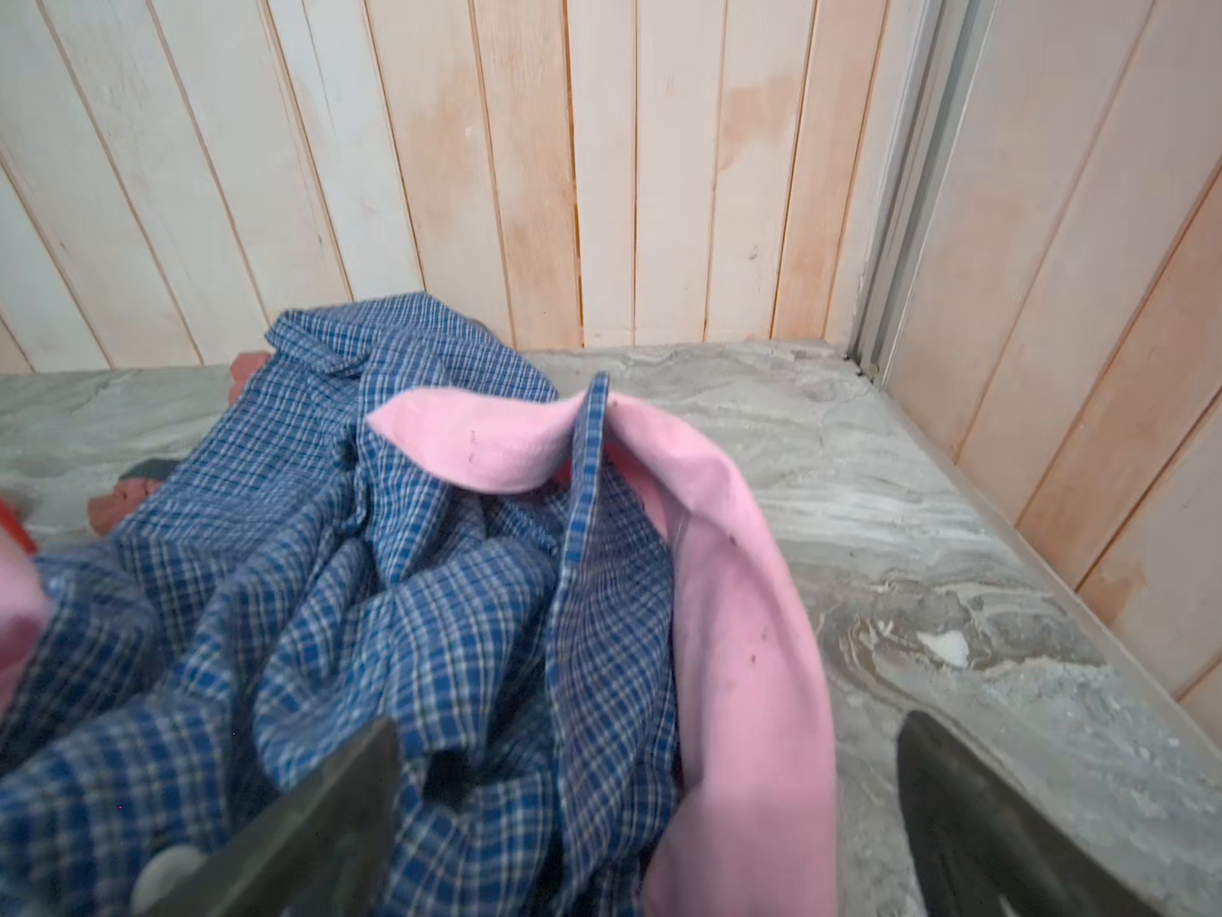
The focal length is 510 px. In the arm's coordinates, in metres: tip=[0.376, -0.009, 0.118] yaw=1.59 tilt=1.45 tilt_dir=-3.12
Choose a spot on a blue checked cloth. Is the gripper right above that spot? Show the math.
Blue checked cloth: pixel (346, 620)
Where the gripper would land: (643, 900)
Gap right in the image ≈ -0.083 m
Gap up in the image ≈ 0.046 m
Image right, in the arm's axes = (cos(yaw), sin(yaw)) = (cos(1.59), sin(1.59)) = (-0.019, 1.000)
Image up, in the arm's axes = (-sin(yaw), cos(yaw)) = (-1.000, -0.019)
Move = gap right × image right + gap up × image up = -0.083 × (-0.019, 1.000) + 0.046 × (-1.000, -0.019) = (-0.044, -0.084) m
Target = tip + move = (0.376, -0.009) + (-0.044, -0.084) = (0.332, -0.093) m
Length of the move = √((-0.044)² + (-0.084)²) = 0.095 m
Lined up (within 0.02 m)? 0.095 ≥ 0.02, so no
